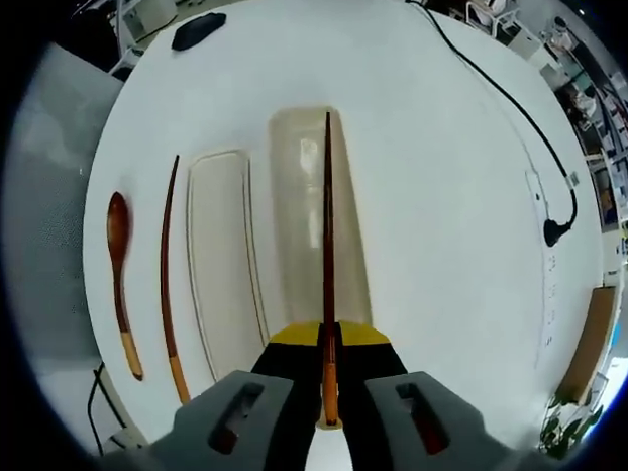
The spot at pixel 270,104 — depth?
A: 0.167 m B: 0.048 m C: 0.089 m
A: 0.167 m

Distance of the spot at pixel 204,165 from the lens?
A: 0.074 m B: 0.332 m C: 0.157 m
C: 0.157 m

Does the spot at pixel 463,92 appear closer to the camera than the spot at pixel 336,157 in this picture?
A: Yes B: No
B: No

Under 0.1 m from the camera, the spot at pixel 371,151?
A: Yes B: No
B: No

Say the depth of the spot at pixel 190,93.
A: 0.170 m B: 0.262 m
A: 0.170 m

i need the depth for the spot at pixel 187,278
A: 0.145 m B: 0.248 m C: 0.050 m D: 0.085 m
A: 0.145 m

